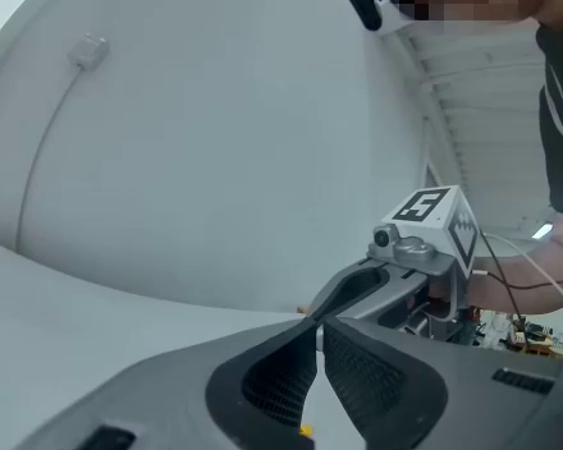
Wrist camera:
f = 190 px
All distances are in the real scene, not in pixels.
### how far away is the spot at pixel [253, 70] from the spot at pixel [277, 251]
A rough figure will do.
69 cm

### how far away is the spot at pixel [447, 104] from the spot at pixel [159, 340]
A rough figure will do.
269 cm

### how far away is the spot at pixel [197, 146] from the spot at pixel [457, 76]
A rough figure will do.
216 cm

